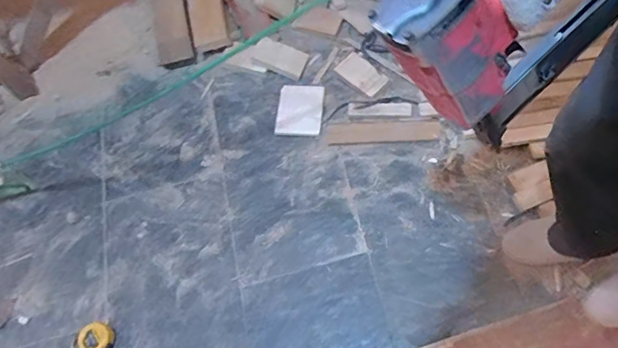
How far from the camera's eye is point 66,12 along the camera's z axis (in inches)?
51.26

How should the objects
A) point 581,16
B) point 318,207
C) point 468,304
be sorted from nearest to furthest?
point 581,16 → point 468,304 → point 318,207

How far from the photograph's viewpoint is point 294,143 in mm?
1215

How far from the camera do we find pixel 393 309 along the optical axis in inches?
39.49

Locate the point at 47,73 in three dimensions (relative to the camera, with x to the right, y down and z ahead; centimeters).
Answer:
(-69.8, -27.4, 135.5)

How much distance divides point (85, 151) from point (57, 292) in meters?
0.369

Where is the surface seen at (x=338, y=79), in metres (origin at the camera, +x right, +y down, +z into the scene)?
(0.087, -0.258, 1.276)

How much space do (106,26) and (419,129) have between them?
0.911 metres

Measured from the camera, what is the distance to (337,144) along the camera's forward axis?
119.5 centimetres

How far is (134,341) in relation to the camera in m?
1.059

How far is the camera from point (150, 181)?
122.7cm

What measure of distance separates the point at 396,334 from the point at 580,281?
0.413 metres

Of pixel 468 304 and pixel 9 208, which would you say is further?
pixel 9 208

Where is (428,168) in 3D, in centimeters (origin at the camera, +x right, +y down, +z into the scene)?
(29.7, -1.4, 112.7)

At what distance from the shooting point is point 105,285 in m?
1.128

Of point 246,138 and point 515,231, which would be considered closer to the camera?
point 515,231

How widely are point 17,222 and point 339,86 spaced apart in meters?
0.860

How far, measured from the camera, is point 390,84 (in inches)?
48.41

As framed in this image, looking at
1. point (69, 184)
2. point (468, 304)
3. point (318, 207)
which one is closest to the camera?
point (468, 304)

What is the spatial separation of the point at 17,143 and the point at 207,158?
0.523 metres

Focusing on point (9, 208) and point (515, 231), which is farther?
point (9, 208)

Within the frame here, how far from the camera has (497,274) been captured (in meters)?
1.000

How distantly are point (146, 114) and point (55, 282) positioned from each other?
0.463 meters
